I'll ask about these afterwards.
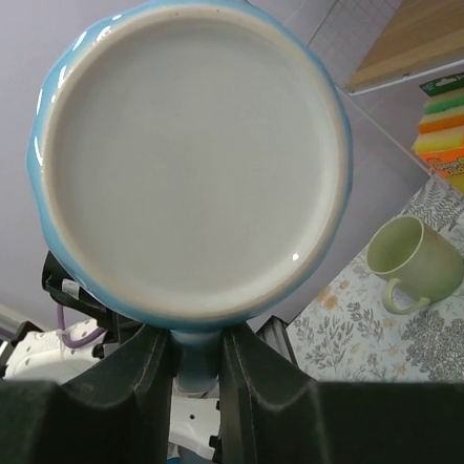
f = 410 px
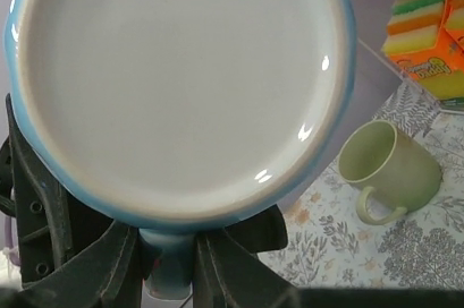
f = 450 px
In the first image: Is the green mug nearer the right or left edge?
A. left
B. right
B
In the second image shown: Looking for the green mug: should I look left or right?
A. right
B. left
A
